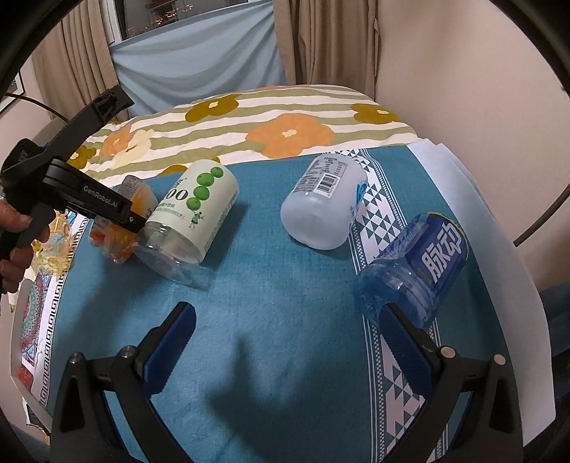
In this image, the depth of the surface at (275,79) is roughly 112.6 cm.
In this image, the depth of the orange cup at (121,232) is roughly 17.3 cm.
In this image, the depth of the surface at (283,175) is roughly 26.4 cm.
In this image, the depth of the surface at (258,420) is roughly 12.3 cm.
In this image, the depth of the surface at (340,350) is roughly 15.1 cm.
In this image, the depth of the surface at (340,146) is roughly 58.5 cm.
